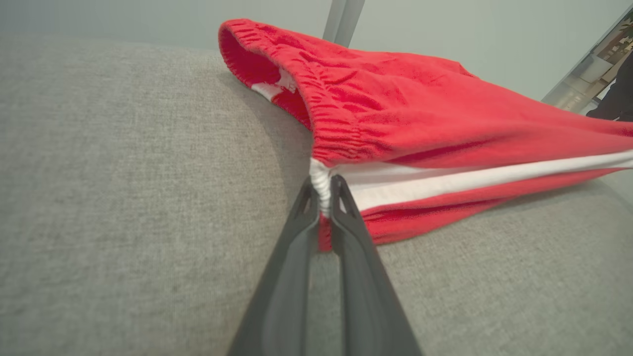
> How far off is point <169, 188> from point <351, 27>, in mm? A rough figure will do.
551 millimetres.
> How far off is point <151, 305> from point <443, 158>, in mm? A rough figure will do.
149 millimetres.
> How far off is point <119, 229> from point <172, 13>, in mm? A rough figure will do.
467 millimetres.
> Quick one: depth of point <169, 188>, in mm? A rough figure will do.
103 millimetres.
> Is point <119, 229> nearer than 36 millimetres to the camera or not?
No.
